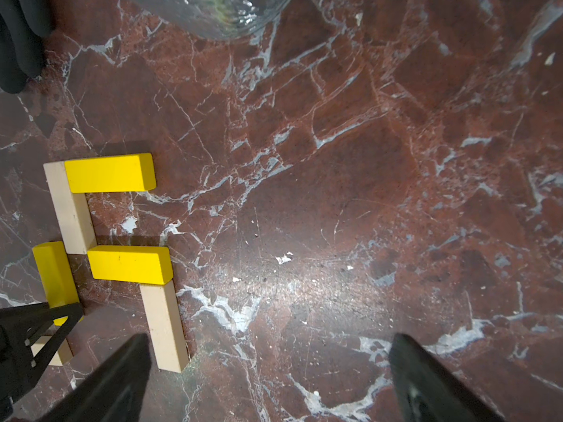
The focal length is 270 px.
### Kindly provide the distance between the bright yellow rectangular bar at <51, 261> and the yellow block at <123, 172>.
150 millimeters

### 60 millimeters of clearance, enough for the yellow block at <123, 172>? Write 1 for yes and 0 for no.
1

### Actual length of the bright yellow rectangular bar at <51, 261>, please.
69 millimeters

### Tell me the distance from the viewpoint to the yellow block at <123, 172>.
233 millimeters

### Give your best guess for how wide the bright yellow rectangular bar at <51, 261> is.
33 millimeters

